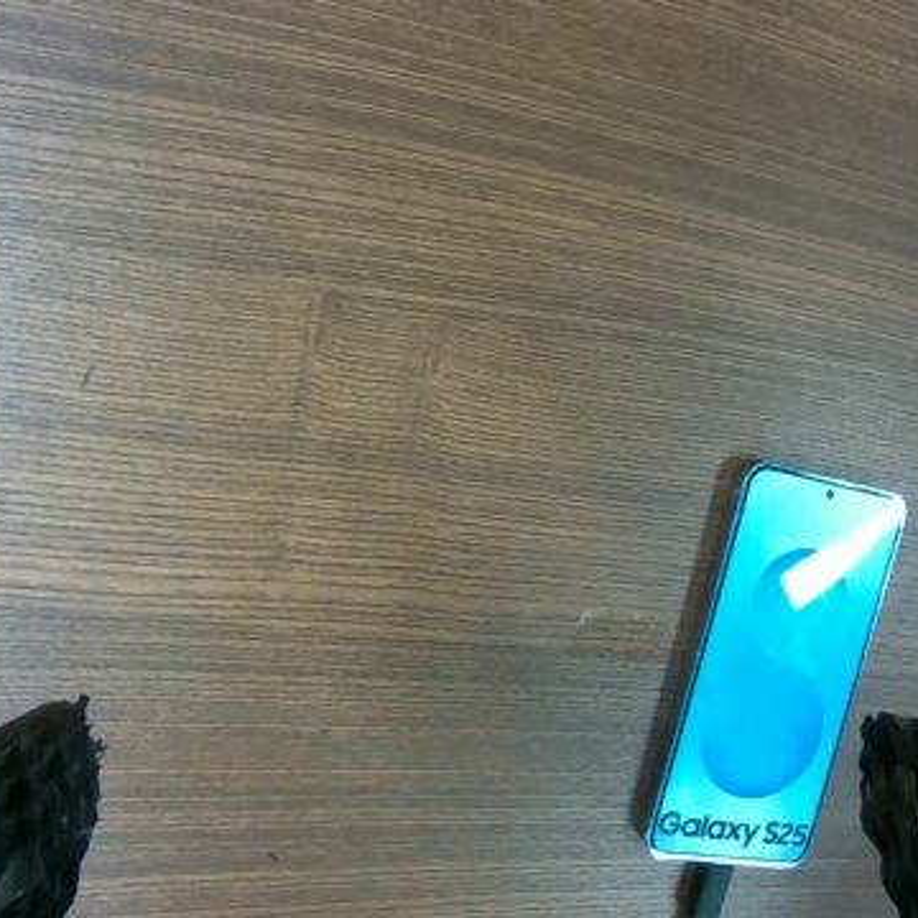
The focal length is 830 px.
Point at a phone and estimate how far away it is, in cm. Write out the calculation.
Position in the image: (814, 534)
Edge pixels: (724, 862), (829, 478)
Apparent span = sqrt((829 - 724)^2 + (862 - 478)^2) = 398 px
Real span ≈ 14.6 cm
Distance from the camera = focal length * real span / apparent span = 830 * 14.6 / 398 = 30.4 cm
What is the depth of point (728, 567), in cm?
28.9
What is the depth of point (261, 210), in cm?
23.8
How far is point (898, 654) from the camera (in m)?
0.324
